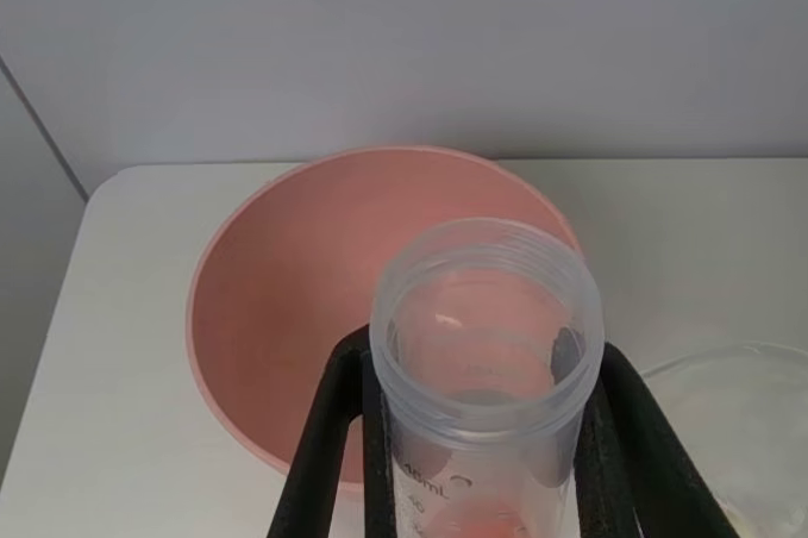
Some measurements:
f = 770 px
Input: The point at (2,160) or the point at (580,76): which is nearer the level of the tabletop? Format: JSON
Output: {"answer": "point at (2,160)"}
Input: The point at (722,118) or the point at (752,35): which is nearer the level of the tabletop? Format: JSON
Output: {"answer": "point at (722,118)"}
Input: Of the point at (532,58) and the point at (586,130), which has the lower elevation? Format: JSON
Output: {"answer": "point at (586,130)"}
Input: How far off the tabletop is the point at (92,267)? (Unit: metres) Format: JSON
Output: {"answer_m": 0.000}
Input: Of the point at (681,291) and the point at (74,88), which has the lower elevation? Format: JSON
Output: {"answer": "point at (681,291)"}
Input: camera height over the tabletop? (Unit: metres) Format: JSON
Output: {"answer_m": 0.315}
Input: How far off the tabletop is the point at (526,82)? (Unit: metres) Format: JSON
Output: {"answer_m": 0.049}
